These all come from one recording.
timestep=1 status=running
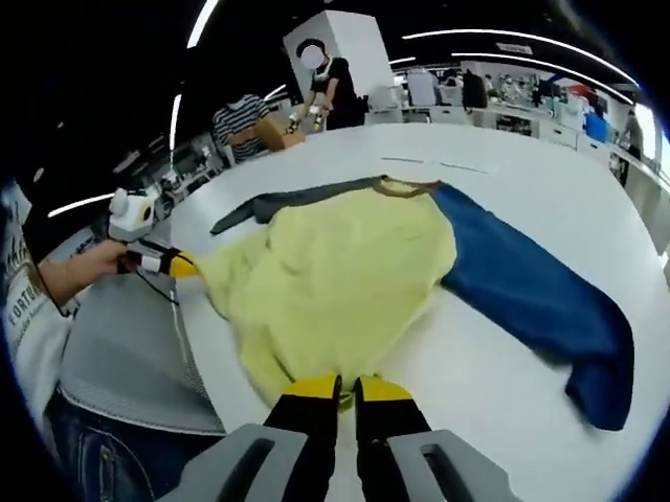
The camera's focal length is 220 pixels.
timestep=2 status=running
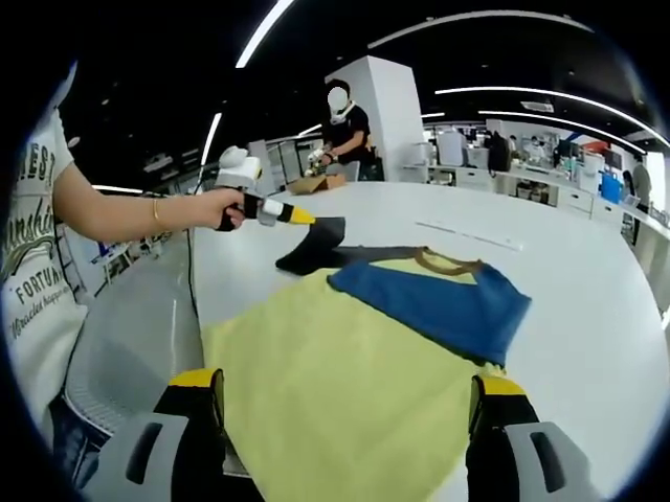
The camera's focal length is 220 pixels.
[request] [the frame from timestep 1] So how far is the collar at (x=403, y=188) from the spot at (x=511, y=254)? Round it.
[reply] approximately 0.21 m
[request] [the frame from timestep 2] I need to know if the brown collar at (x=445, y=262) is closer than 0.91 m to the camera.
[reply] yes
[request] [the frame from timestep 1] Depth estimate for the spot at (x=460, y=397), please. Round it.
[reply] approximately 0.12 m
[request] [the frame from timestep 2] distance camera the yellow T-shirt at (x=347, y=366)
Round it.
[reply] approximately 0.23 m
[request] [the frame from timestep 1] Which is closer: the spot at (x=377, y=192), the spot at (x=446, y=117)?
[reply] the spot at (x=377, y=192)
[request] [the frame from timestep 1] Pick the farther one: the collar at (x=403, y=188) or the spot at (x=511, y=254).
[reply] the collar at (x=403, y=188)
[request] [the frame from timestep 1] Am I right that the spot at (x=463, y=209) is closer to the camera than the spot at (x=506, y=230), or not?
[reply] no
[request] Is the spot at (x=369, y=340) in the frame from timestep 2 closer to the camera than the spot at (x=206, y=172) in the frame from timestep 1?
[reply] yes
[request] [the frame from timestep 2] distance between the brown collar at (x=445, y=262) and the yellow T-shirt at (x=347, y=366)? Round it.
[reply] approximately 0.26 m
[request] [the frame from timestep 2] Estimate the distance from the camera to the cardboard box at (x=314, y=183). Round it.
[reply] approximately 1.35 m
